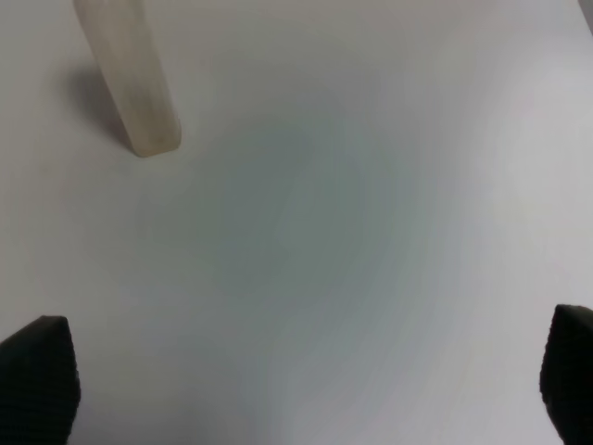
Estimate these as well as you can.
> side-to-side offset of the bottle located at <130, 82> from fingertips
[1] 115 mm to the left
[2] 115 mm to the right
1
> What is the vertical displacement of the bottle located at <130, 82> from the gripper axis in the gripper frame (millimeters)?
8 mm up
